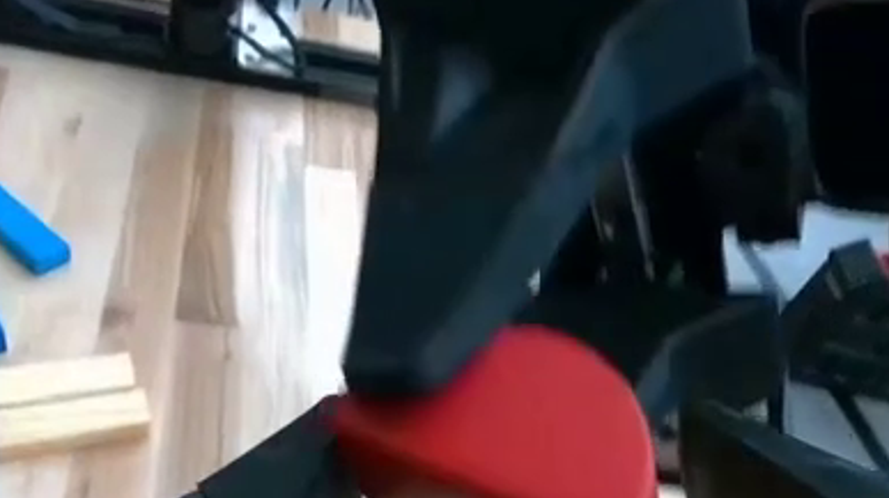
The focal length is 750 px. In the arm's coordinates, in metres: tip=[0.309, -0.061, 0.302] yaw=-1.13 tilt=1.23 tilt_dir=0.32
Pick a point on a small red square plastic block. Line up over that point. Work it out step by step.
Small red square plastic block: at (501, 464)
Going straight down, the gripper lands: below the picture
Offset right in the picture ≈ -0.012 m
Offset up in the picture ≈ -0.023 m (measured in the arm's xy plane; from this camera angle, the point appears above the landing spot)
Picture right, in the arm's axes = (cos(yaw), sin(yaw)) = (cos(-1.13), sin(-1.13)) = (0.427, -0.904)
Picture up, in the arm's axes = (-sin(yaw), cos(yaw)) = (0.904, 0.427)
Move = offset right * picture right + offset up * picture up = -0.012 * (0.427, -0.904) + (-0.023) * (0.904, 0.427) = (-0.026, 0.001) m
Target = tip + move = (0.309, -0.061) + (-0.026, 0.001) = (0.283, -0.060) m
Length of the move = sqrt((-0.026)^2 + 0.001^2) = 0.026 m
Lined up before the move (within 0.02 m)? 0.026 >= 0.02, so no
